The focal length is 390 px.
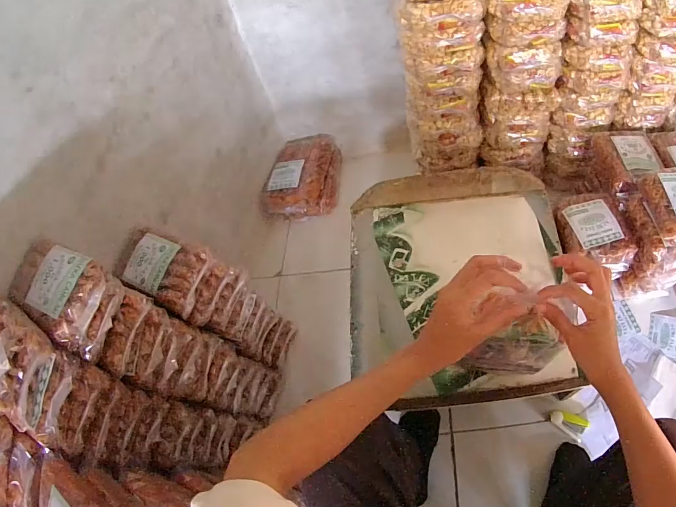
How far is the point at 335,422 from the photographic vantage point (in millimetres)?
332

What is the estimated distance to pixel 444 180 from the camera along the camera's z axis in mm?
724

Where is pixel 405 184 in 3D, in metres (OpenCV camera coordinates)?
(0.129, -0.133, 0.744)

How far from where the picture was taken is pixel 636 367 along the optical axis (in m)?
0.61

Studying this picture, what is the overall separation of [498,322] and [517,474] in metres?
0.46

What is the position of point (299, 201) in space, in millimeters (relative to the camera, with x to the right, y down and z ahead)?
(-103, -134, 1018)

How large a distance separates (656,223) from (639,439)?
460 millimetres

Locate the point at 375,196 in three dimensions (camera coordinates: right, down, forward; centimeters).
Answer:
(7.3, -11.3, 76.6)

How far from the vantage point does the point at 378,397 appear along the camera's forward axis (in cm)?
35.7

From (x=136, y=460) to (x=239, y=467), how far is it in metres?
0.28

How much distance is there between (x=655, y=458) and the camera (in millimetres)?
234

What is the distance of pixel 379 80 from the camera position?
96.3cm

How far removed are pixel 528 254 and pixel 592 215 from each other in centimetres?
15.9

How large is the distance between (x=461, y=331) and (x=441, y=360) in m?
0.04

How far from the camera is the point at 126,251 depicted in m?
0.64

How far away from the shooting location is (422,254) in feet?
2.33

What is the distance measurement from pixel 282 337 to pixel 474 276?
0.56 meters

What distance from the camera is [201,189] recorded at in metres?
0.85
